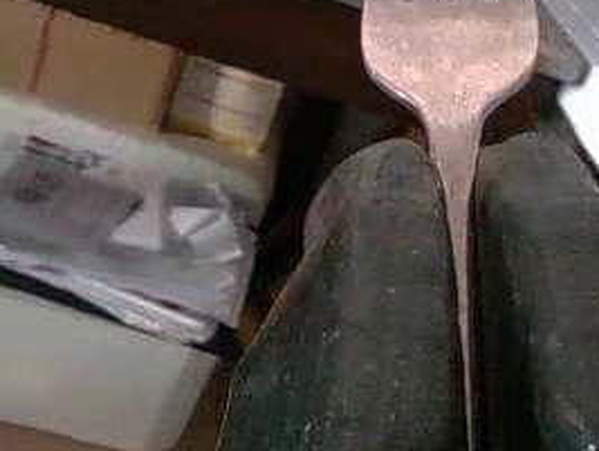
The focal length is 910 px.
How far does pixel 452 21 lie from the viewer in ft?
0.392

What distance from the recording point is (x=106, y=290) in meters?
0.990

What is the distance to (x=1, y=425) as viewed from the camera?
3.713 feet

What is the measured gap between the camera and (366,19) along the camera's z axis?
12.2 cm

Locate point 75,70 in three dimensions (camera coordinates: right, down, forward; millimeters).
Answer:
(-277, -194, 1124)

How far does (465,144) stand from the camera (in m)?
0.109

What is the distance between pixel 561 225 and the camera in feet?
0.236

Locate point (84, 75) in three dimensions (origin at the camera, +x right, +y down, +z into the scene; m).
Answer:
(-0.266, -0.189, 1.127)

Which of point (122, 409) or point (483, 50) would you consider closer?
point (483, 50)

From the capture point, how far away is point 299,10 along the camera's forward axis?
1.973 feet

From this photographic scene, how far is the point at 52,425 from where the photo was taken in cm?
113.4

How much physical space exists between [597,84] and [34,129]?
758mm

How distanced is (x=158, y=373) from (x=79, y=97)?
35.7 centimetres

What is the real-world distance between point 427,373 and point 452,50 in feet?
0.213

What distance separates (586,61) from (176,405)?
68.3cm

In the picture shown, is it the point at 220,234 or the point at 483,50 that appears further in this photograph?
the point at 220,234

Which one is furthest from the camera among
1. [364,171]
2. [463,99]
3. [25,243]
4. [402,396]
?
[25,243]

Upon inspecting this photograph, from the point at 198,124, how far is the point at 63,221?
253mm

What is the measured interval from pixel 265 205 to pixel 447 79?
109.1 cm

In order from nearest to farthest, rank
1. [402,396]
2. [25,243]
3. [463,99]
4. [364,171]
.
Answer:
1. [402,396]
2. [364,171]
3. [463,99]
4. [25,243]

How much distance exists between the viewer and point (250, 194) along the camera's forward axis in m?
1.174

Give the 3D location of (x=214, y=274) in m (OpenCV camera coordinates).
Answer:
(-0.095, 0.052, 1.042)
